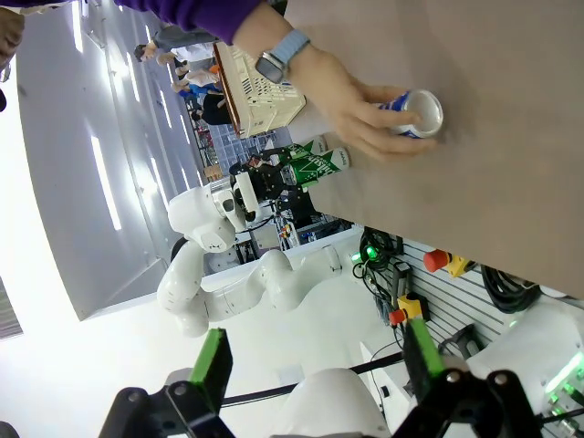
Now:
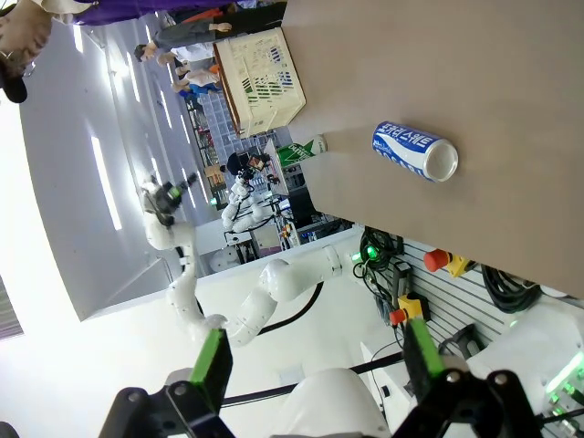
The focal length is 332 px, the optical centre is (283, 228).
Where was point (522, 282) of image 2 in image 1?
[521, 282]
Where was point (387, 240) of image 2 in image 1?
[386, 240]
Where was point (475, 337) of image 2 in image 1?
[475, 337]
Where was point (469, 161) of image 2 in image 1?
[469, 162]
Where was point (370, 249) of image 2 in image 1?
[369, 249]
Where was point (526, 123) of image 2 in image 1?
[526, 125]
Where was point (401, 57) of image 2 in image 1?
[401, 59]
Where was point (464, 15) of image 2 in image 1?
[465, 17]
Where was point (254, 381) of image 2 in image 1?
[253, 381]
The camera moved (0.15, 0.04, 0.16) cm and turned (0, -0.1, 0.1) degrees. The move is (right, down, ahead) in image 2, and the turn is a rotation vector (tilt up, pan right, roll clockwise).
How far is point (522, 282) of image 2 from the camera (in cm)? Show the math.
Match in image 1: (521, 282)
Lens distortion: too large to triangulate
Estimated depth ≈ 40.0 cm
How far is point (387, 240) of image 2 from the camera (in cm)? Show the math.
Match in image 1: (386, 240)
Lens distortion: small
Without the rotation = (386, 240) rotated by (0, 0.1, -0.1) degrees = (387, 240)
Parallax in x = 387 - 387 = 0 px, too small to triangulate
Estimated depth ≈ 86.5 cm
